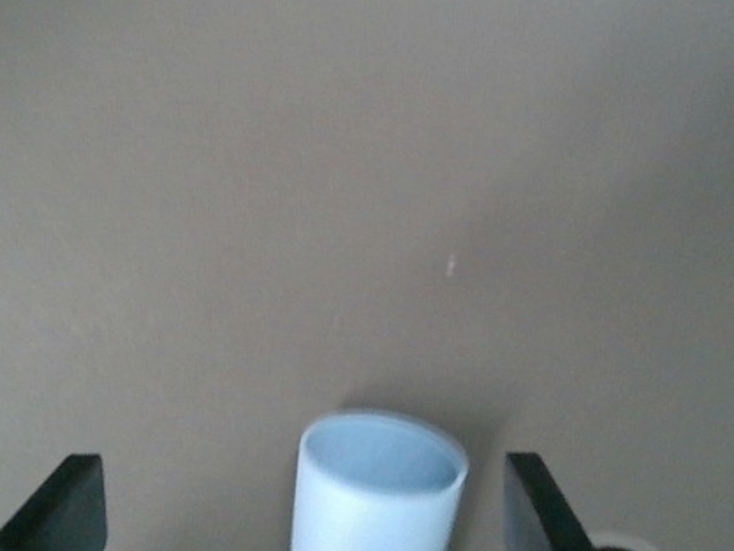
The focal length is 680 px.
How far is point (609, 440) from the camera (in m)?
0.355
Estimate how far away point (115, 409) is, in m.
0.349
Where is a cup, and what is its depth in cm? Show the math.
Location: (375, 544)
Edge pixels: (291, 529), (447, 543)
Size in pixels = √((447 − 291)² + (543 − 529)²) = 157 px
Actual size ≈ 6.9 cm
Depth = focal length × actual size / size in pixels = 680 × 6.9 / 157 = 29.9 cm
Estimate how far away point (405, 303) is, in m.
0.348
